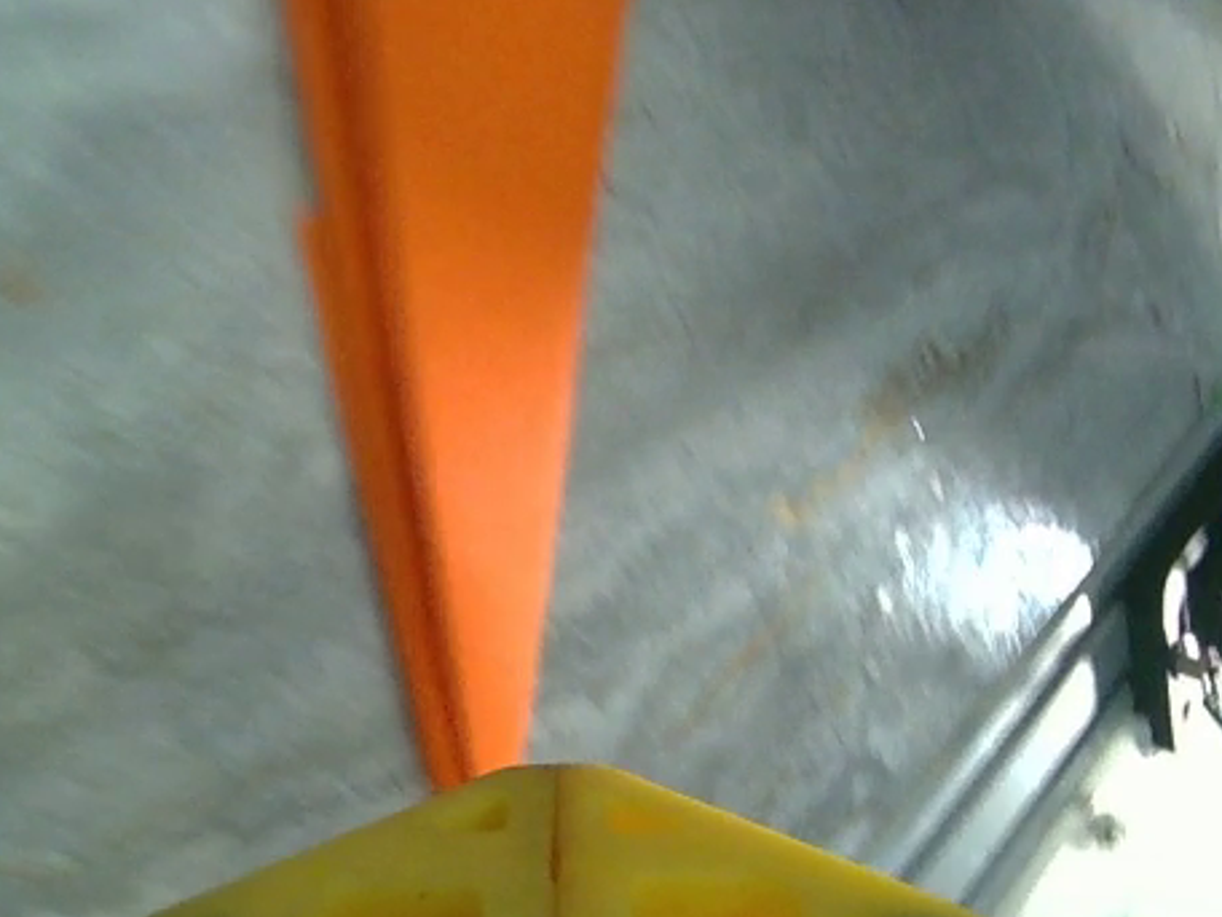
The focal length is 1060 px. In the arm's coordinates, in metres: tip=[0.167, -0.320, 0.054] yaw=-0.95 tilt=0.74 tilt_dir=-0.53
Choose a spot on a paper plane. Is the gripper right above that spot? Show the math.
Paper plane: at (456, 186)
Where the gripper would land: (324, 678)
Gap right in the picture ≈ 0.018 m
Gap up in the picture ≈ 0.057 m
Picture right, in the arm's axes = (cos(yaw), sin(yaw)) = (cos(-0.95), sin(-0.95)) = (0.582, -0.813)
Picture up, in the arm's axes = (-sin(yaw), cos(yaw)) = (0.813, 0.582)
Move = gap right × picture right + gap up × picture up = 0.018 × (0.582, -0.813) + 0.057 × (0.813, 0.582) = (0.057, 0.019) m
New position = tip + move = (0.167, -0.320) + (0.057, 0.019) = (0.224, -0.301) m
Length of the move = √(0.057² + 0.019²) = 0.060 m
Lined up (within 0.02 m)? 0.060 ≥ 0.02, so no
